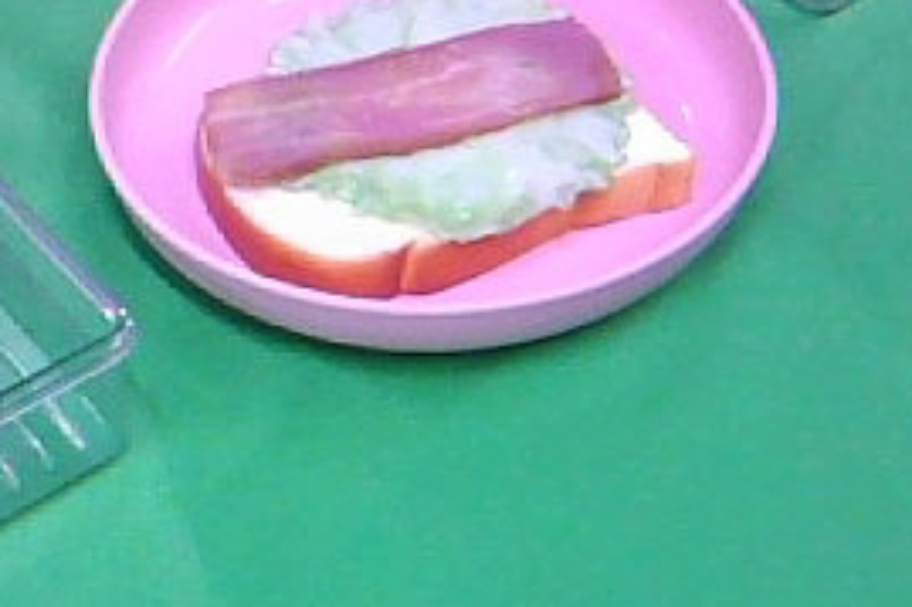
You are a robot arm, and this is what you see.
After the wrist spins the camera 180 degrees about its viewing axis, where does the reddish-pink bacon strip appear, right or left?
A. left
B. right
Answer: B
If a hook dragged the reddish-pink bacon strip horizontally until it lined up with the picture's centre, would it move left or right?
A. right
B. left
Answer: A
